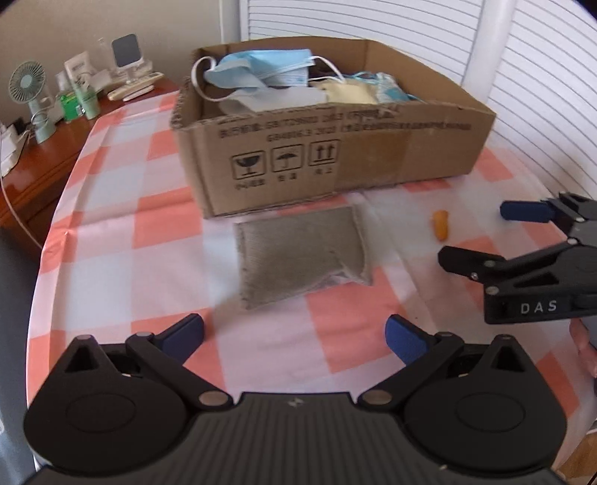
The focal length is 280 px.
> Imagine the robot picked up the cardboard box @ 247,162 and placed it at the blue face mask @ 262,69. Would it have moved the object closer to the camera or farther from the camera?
Farther.
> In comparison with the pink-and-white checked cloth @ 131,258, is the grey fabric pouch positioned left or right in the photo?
Right.
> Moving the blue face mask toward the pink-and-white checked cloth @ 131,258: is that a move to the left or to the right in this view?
Left.
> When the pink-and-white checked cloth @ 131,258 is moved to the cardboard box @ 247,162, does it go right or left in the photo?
Right.
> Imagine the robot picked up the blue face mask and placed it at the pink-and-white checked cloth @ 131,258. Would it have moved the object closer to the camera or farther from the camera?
Closer.
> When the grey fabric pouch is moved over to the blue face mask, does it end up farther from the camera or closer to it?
Farther.
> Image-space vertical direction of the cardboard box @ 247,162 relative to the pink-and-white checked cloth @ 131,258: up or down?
Up.
